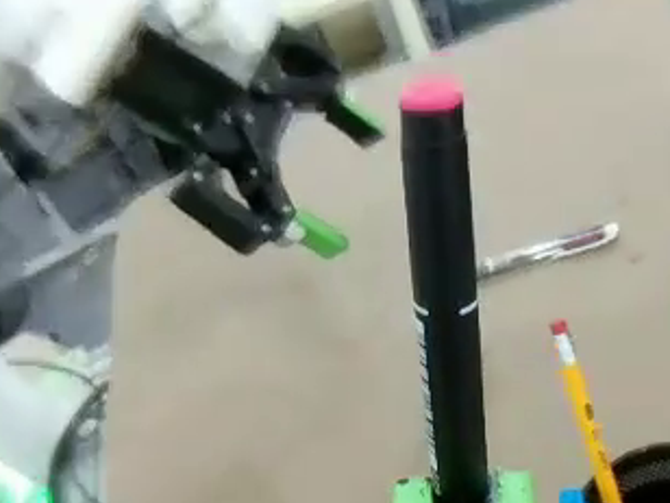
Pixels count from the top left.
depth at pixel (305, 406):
20.3 inches
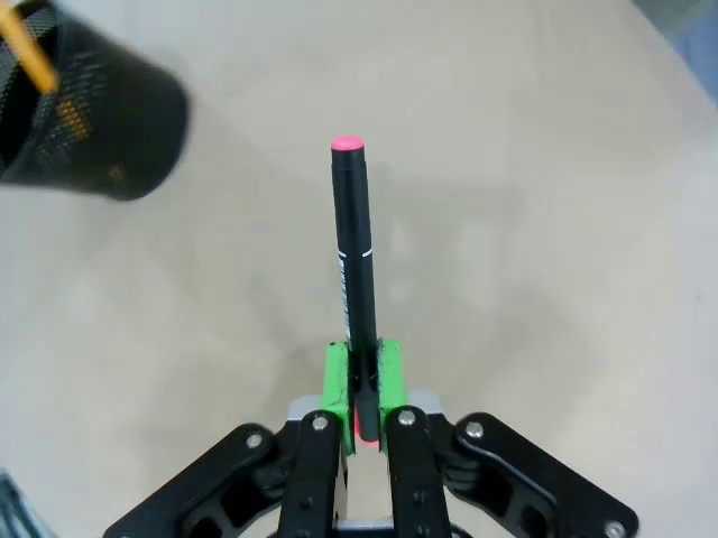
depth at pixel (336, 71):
7.1 inches
